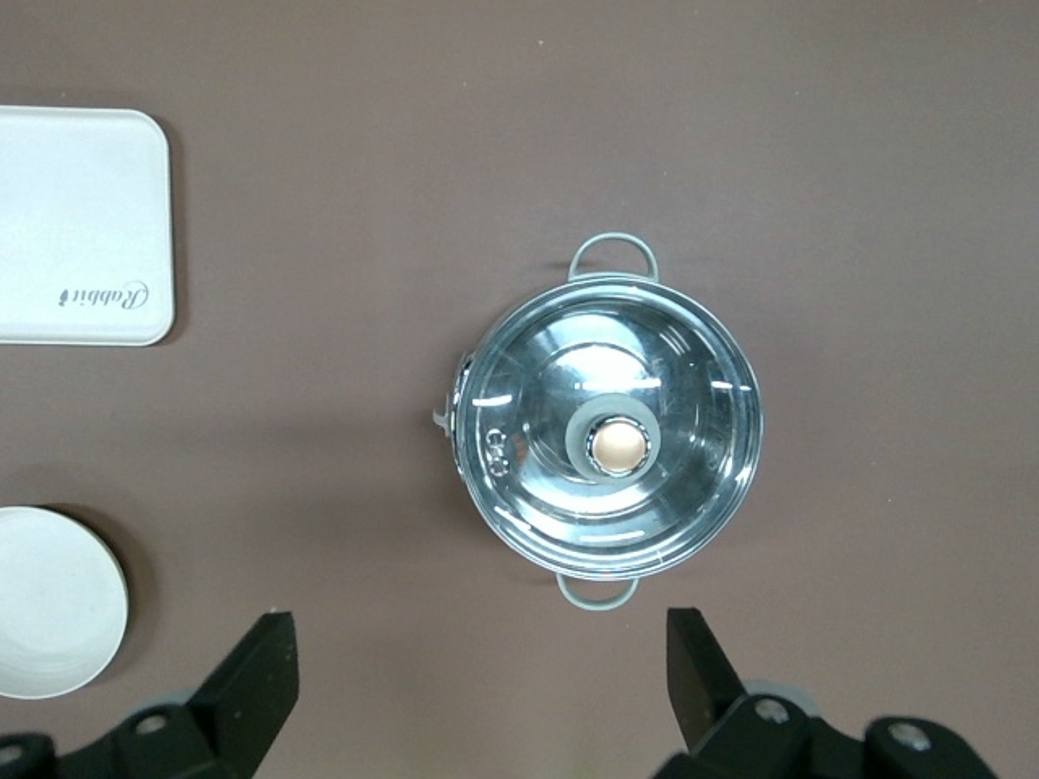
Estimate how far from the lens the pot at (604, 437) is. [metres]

0.444 metres

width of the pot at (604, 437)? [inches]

9.5 inches

